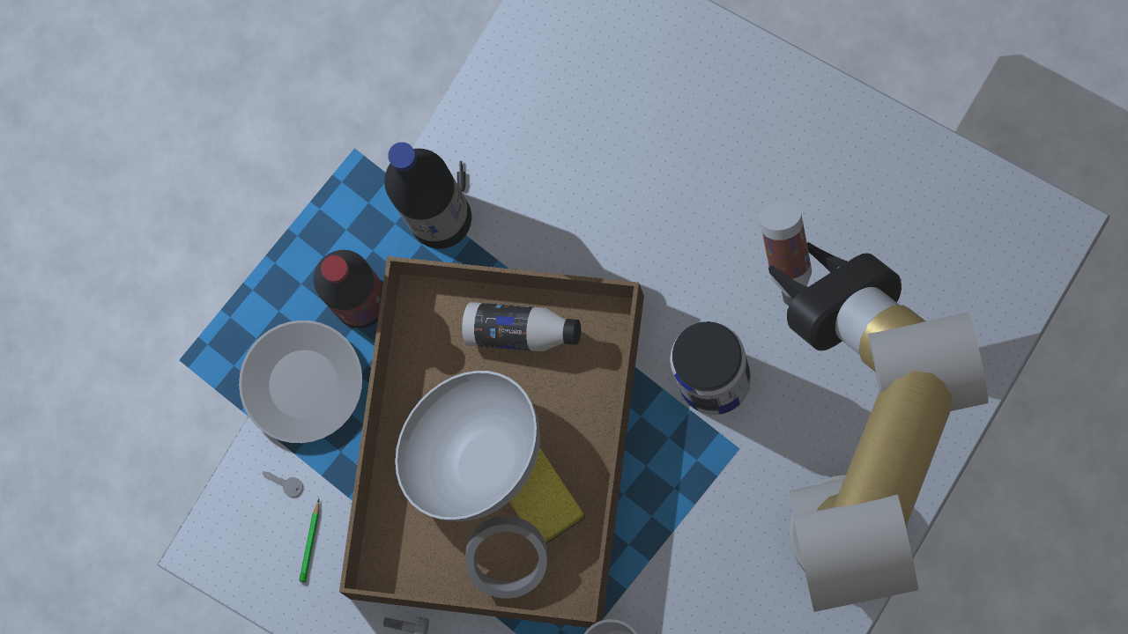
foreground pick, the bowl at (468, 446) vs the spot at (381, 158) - The bowl at (468, 446).
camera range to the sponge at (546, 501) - 12.1 feet.
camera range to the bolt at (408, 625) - 12.1 feet.
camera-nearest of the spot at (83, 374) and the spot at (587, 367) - The spot at (587, 367).
